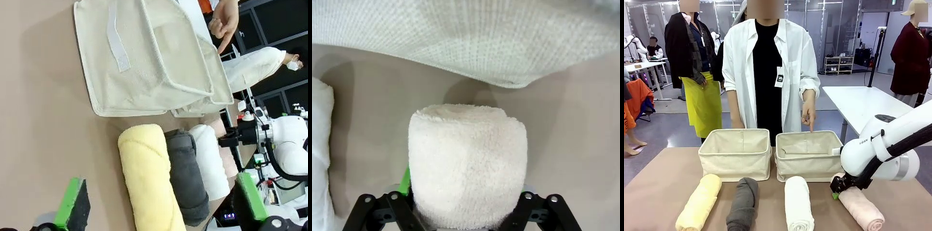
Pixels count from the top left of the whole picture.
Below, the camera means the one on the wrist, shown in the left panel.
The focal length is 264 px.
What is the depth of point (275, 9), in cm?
382.9
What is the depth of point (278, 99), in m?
4.15
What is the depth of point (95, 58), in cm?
41.8
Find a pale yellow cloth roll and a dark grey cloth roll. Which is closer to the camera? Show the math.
Pale yellow cloth roll: pixel (149, 196), depth ≈ 39.6 cm
Dark grey cloth roll: pixel (189, 178), depth ≈ 52.8 cm
Compare the depths: 39.6 < 52.8
Answer: pale yellow cloth roll
